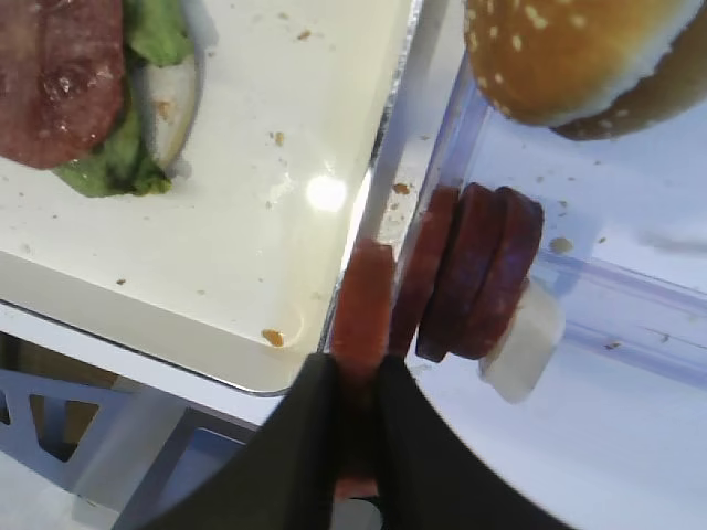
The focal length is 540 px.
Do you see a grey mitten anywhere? no
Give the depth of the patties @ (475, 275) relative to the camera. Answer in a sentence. That's 16.0 centimetres.
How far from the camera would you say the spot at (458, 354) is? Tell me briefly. Roughly 18.0 centimetres.
